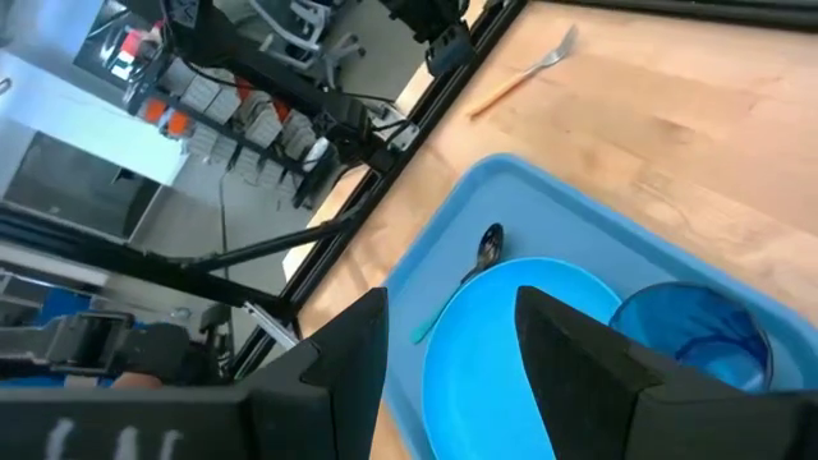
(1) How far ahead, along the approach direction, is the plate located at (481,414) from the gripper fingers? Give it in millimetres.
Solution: approx. 254 mm
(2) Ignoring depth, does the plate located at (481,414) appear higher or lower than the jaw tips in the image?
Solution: lower
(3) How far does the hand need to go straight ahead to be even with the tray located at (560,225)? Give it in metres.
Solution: approx. 0.351 m
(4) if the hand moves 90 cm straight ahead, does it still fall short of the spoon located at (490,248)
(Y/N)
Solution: N
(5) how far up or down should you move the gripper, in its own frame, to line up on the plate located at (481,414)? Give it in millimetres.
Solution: down 288 mm
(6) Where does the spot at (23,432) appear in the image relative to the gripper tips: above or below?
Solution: below
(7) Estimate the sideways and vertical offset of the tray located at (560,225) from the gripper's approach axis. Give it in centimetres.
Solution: right 16.1 cm, down 10.4 cm
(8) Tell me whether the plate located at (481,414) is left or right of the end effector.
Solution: right
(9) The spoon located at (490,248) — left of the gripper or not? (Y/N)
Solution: N
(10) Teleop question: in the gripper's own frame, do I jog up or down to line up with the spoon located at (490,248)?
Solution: down
